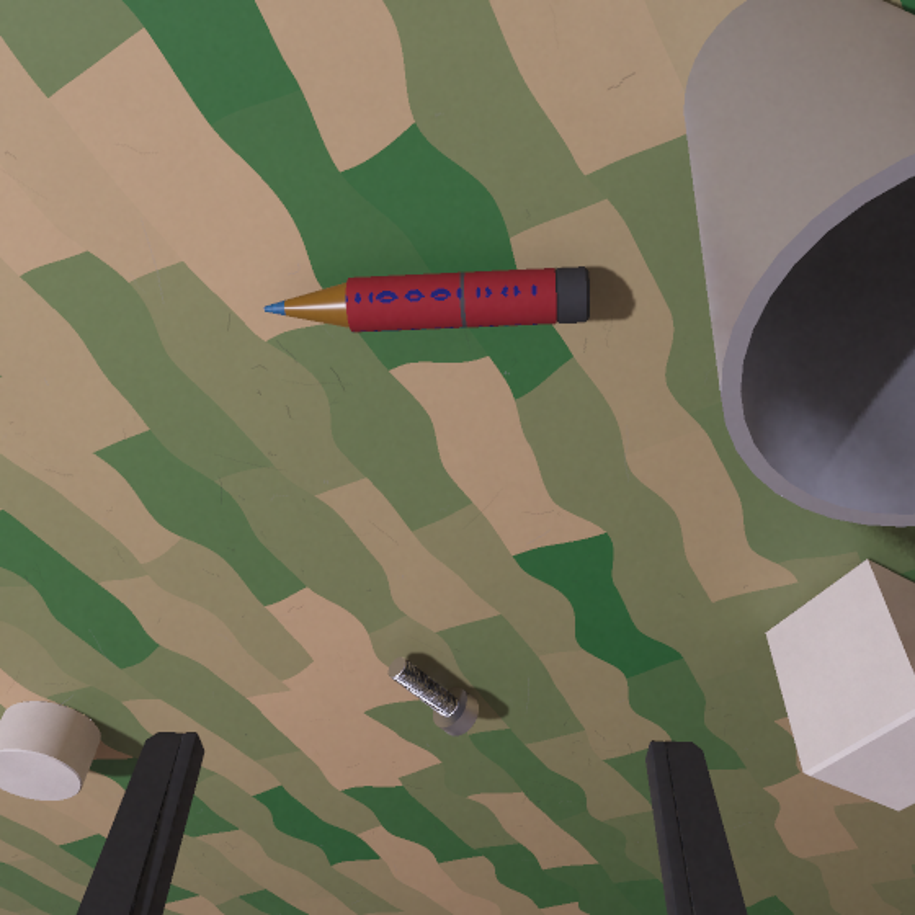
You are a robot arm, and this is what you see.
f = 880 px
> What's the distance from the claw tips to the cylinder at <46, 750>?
33.1 centimetres
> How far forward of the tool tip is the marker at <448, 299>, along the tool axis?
14.0 centimetres
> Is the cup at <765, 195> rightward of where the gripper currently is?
yes
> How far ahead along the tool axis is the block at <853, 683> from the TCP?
10.8 centimetres
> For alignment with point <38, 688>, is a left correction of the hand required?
yes
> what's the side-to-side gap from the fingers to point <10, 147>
left 11.8 centimetres
